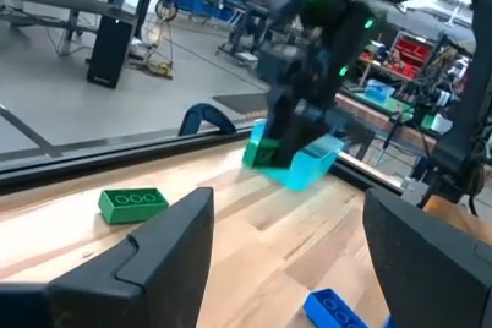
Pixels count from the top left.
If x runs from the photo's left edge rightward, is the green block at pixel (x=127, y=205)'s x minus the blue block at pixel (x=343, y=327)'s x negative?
yes
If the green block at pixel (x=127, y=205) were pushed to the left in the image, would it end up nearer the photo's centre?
no
